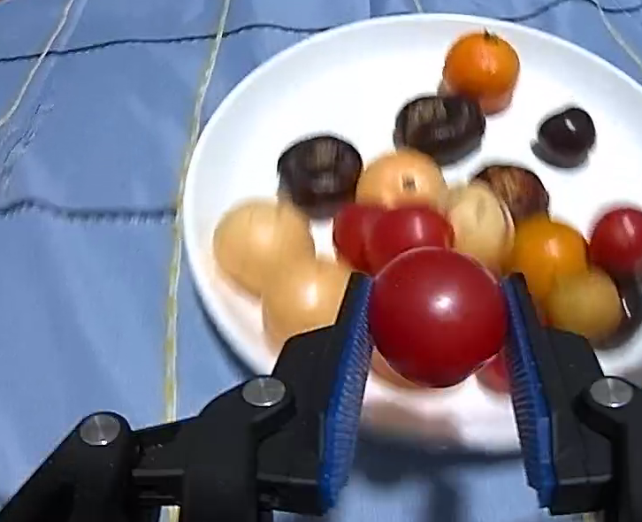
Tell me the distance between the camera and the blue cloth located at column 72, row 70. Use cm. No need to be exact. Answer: 36 centimeters
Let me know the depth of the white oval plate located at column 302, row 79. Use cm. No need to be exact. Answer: 29 centimeters
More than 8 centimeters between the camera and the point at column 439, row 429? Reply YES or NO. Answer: YES
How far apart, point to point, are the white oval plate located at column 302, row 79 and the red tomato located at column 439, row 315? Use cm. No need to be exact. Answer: 22 centimeters
